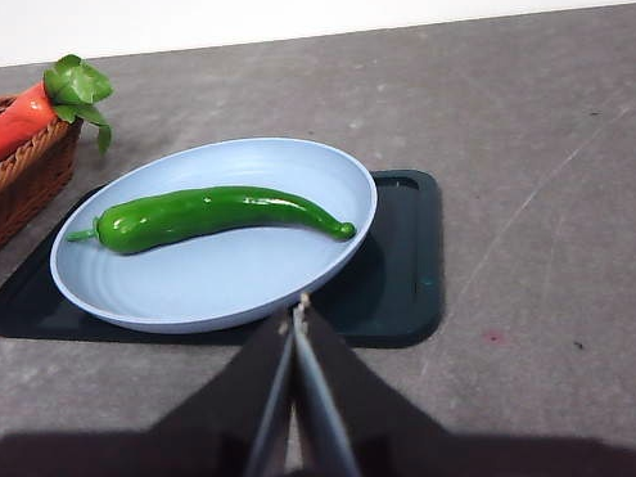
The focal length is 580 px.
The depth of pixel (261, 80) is 62 centimetres.
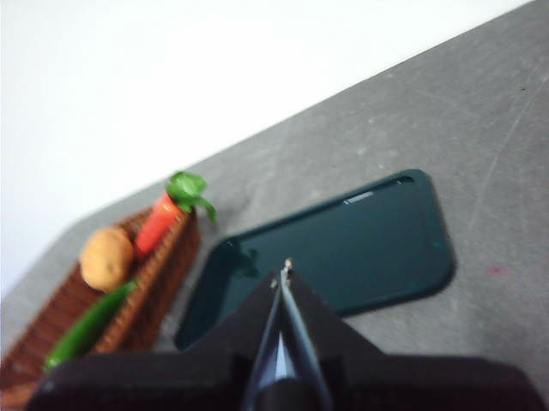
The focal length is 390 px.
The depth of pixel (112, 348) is 33 centimetres.
